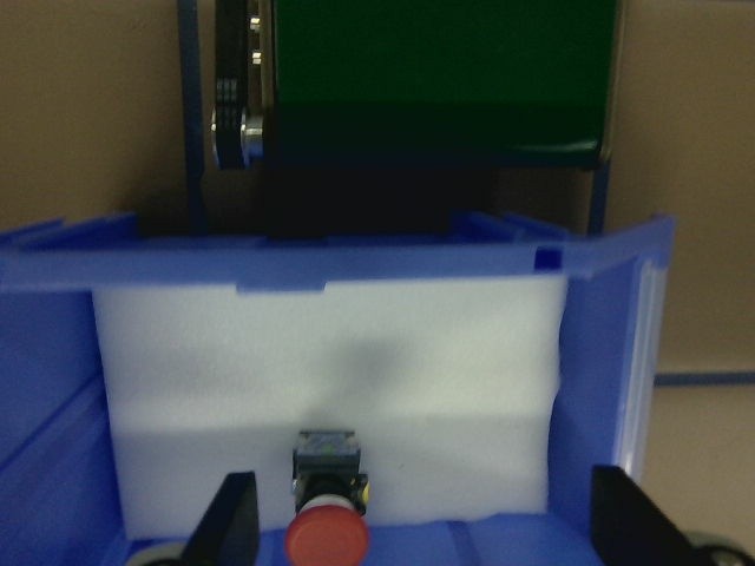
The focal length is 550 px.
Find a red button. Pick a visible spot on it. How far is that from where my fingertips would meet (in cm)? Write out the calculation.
Where the fingertips would meet: at (420, 480), depth ≈ 16.0 cm
Red button: at (328, 535), depth ≈ 25.9 cm
Ahead = object depth - fingertip depth = 25.9 - 16.0 = 9.9 cm
Right of the fingertips ≈ -3.6 cm
Down from the fingertips ≈ 6.2 cm
Total distance = sqrt(ahead^2 + right^2 + down^2) = sqrt(9.9^2 + (-3.6)^2 + 6.2^2) = 12.2 cm
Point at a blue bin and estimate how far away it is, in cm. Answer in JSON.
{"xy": [59, 492], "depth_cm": 25.6}
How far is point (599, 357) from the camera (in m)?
0.291
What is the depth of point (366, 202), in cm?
31.7
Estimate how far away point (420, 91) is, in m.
0.239
